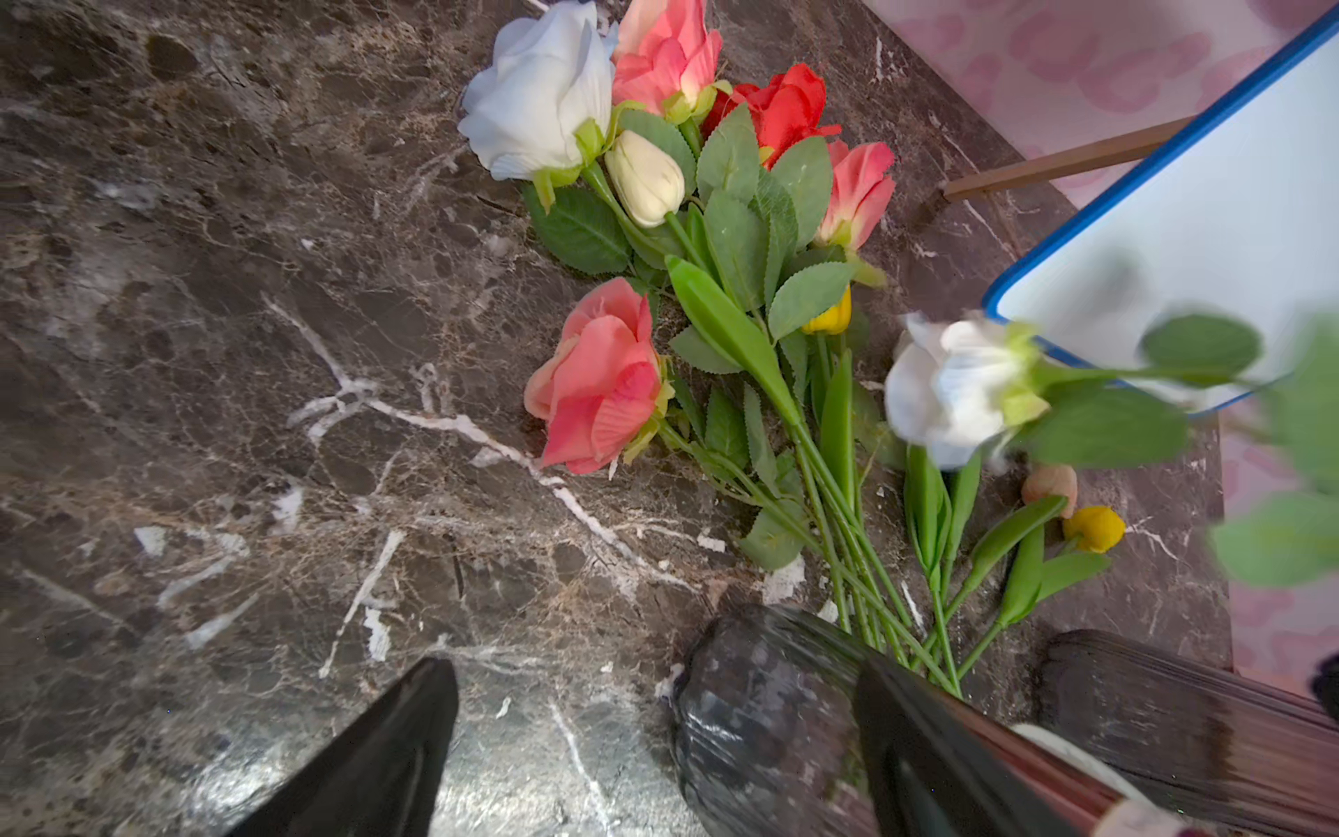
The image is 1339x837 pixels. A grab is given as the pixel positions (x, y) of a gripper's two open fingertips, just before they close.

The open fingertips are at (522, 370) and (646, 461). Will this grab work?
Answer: Yes

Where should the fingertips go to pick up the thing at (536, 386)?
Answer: [[528, 340], [669, 435]]

